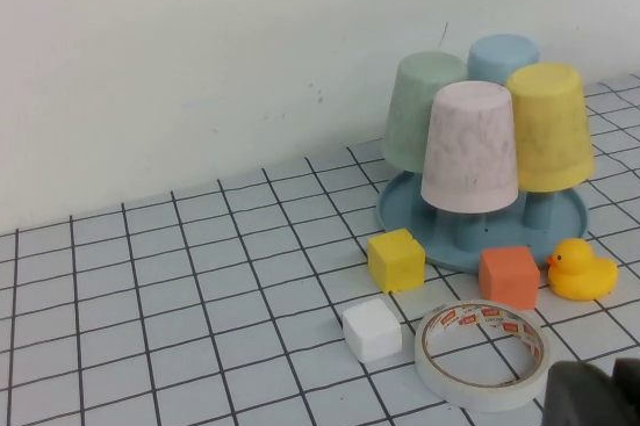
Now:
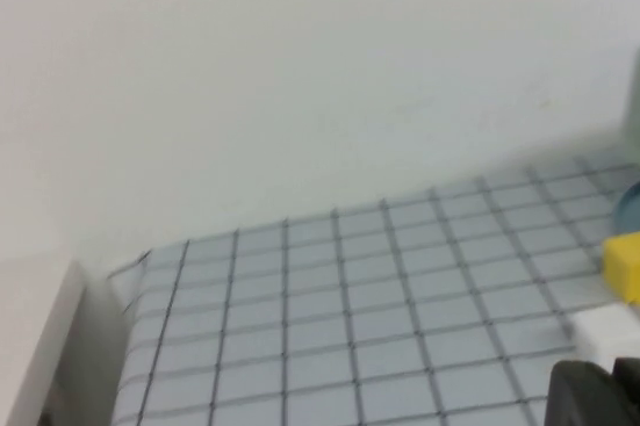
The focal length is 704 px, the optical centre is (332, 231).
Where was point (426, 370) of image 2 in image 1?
[220, 371]
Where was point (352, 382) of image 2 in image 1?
[150, 391]
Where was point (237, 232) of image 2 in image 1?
[18, 230]
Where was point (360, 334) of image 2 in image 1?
[155, 339]
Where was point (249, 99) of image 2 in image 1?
[23, 95]
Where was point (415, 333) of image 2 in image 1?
[209, 333]
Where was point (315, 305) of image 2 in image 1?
[108, 311]
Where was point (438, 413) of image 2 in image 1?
[232, 413]
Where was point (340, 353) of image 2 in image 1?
[138, 360]
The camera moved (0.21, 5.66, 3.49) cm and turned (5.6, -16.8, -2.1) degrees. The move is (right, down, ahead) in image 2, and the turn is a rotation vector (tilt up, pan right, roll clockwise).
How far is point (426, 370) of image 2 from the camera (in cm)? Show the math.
Same point in image 1: (220, 371)
Lens distortion: small
Corrected for the turn = (220, 371) rotated by (-5.6, 16.8, 2.1) degrees = (421, 443)
Disparity in y = 443 − 370 = 73 px
Pixels from centre = 443 − 231 = 212 px
Depth = (focal length × move down − pixels from centre × move ahead) / disparity = (704 × 5.66 − 212 × 3.49) / 73 = (3984.64 − 739.88) / 73 = 3244.76 / 73 = 44.4 cm
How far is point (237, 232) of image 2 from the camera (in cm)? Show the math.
Same point in image 1: (18, 230)
Lens distortion: small
Corrected for the turn = (18, 230) rotated by (-5.6, 16.8, 2.1) degrees = (241, 290)
Disparity in y = 290 − 232 = 58 px
Pixels from centre = 290 − 231 = 59 px
Depth = (focal length × move down − pixels from centre × move ahead) / disparity = (704 × 5.66 − 59 × 3.49) / 58 = (3984.64 − 205.91) / 58 = 3778.73 / 58 = 65.2 cm
